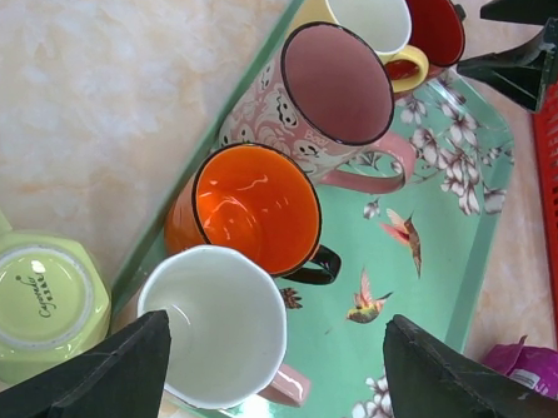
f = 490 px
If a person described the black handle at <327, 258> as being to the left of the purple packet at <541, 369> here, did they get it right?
yes

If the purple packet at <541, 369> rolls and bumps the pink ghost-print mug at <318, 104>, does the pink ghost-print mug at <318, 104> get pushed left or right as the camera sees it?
left

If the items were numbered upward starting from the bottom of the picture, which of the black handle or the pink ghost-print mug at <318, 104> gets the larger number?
the pink ghost-print mug

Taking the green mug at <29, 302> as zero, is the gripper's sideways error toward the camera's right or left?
right

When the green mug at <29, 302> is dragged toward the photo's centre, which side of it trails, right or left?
left

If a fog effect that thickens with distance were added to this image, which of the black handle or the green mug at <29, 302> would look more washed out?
the black handle

